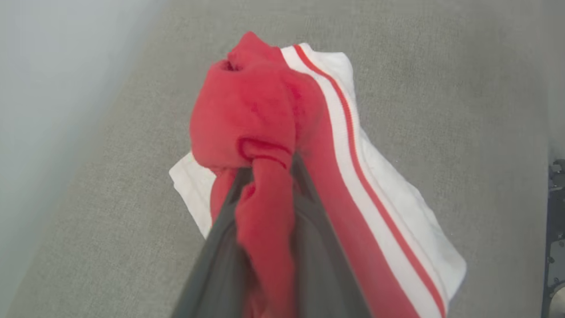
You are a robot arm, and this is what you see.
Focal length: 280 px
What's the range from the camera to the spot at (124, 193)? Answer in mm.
309 mm.
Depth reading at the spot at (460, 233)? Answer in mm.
268 mm.
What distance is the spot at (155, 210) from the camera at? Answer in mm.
296 mm.
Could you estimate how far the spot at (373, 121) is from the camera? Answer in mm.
301 mm.
